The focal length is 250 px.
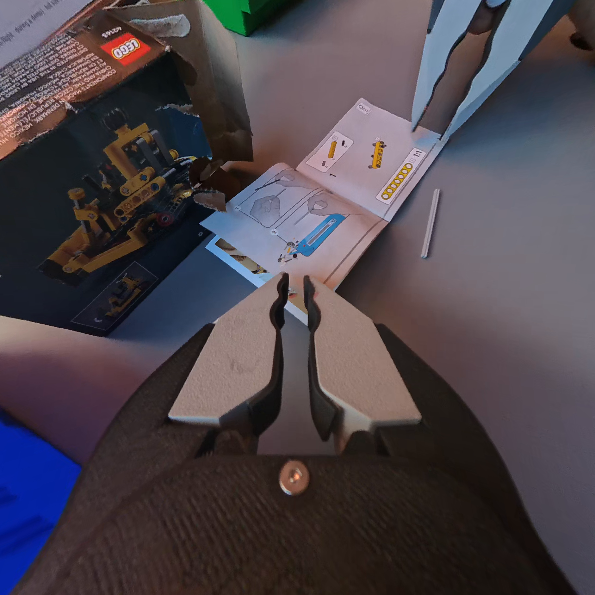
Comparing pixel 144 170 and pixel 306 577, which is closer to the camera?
pixel 306 577

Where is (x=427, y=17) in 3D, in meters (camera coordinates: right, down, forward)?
(0.163, -0.351, 0.324)

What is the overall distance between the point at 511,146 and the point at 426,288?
18.1cm

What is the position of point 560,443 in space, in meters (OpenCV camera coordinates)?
(0.170, 0.095, 0.164)

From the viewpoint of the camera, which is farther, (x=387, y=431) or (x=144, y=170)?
(x=144, y=170)

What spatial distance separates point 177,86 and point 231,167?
0.424 ft

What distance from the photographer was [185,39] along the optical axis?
0.463 ft

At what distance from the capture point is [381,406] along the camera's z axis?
0.066m

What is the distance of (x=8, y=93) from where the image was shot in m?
0.101

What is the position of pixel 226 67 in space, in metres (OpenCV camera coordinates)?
(-0.042, -0.134, 0.151)

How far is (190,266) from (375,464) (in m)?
0.203

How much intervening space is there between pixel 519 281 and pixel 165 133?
0.869ft

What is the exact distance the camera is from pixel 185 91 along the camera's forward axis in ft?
0.417

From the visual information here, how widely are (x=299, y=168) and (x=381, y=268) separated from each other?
12.4cm

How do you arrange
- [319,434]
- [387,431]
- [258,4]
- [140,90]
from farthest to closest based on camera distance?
1. [258,4]
2. [319,434]
3. [140,90]
4. [387,431]

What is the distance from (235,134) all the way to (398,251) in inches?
6.50

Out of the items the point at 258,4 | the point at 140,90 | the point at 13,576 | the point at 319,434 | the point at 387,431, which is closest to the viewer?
the point at 387,431

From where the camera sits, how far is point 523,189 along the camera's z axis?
23.2 cm

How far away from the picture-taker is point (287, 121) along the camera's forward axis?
0.881 feet

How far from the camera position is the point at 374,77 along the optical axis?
288mm

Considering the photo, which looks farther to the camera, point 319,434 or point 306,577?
point 319,434

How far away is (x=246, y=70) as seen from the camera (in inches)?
11.70

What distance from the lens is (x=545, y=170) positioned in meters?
0.239
